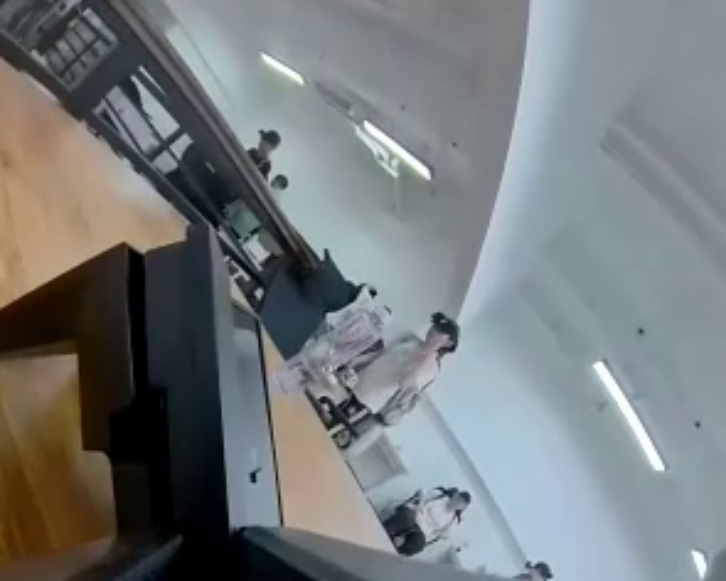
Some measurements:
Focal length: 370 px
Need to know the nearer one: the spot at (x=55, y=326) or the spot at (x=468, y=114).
spot at (x=55, y=326)
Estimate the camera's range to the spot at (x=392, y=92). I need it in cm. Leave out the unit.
447.7
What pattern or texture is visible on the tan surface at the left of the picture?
A wood-grain pattern
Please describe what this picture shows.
The picture shows a strongly tilted view of a bright indoor room with several people, a wooden surface, dark equipment in the foreground, and elongated lights on a pale ceiling.
